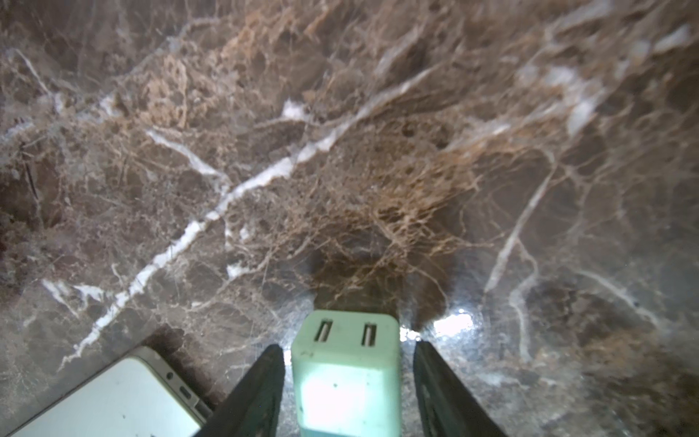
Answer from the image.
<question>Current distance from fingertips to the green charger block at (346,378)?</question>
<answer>13 mm</answer>
